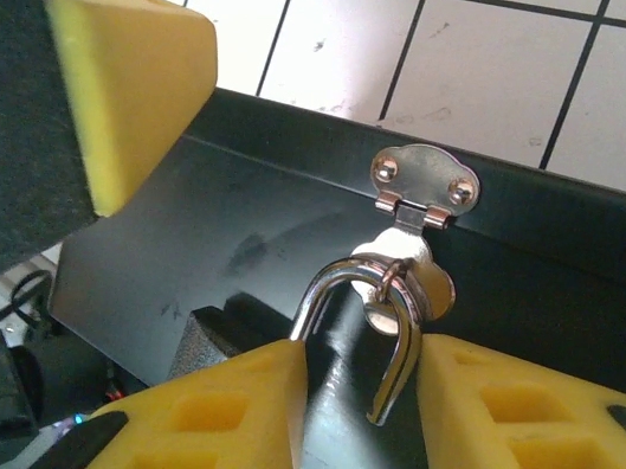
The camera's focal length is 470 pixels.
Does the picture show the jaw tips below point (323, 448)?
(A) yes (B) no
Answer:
B
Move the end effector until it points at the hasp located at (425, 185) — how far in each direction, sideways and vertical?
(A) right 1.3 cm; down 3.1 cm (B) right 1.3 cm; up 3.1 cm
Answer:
B
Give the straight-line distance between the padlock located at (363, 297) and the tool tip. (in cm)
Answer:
1.4 cm.
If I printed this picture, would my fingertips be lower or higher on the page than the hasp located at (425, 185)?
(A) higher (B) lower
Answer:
B
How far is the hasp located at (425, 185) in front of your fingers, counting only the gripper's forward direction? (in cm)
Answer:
1.8 cm.
